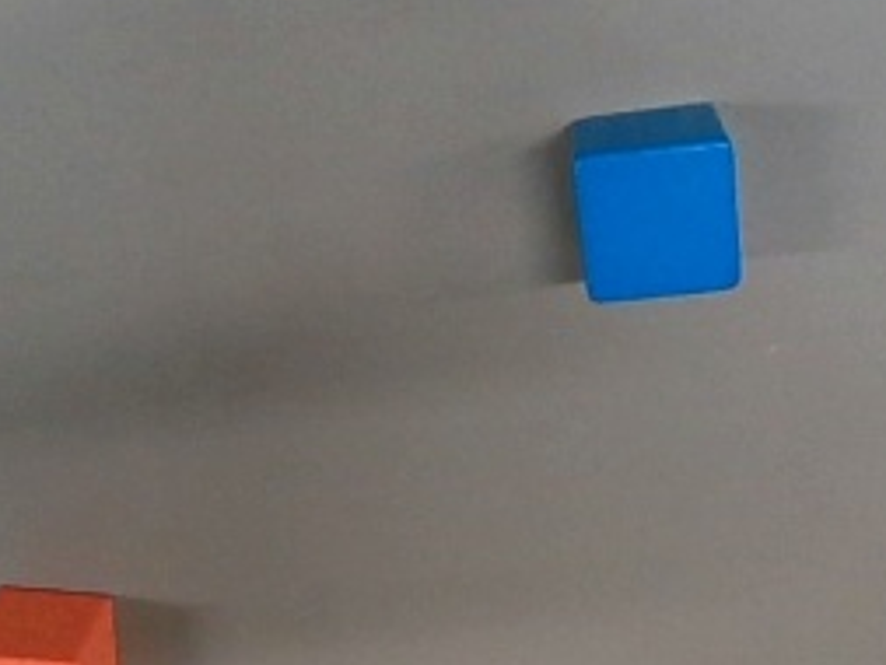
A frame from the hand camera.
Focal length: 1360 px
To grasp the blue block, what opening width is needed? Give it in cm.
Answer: Approximately 5.0 centimeters.
